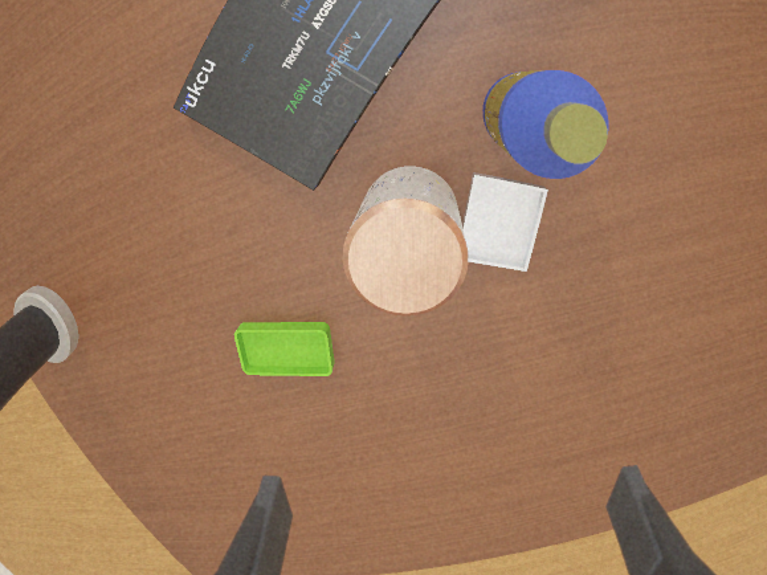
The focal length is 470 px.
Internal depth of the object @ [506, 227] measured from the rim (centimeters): 0.9
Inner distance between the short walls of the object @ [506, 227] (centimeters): 6.5
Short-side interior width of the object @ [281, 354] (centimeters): 4.4
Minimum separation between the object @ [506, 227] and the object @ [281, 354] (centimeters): 13.0
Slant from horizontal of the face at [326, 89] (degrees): 0
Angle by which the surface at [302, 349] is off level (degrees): 0
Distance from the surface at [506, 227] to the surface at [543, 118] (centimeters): 15.2
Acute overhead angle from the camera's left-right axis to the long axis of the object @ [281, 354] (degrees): 3
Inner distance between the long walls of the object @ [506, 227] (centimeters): 5.3
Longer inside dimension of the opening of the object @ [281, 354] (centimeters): 8.3
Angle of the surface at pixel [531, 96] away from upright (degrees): 35
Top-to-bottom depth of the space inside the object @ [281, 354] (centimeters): 1.1
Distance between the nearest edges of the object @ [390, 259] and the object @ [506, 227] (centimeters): 0.5
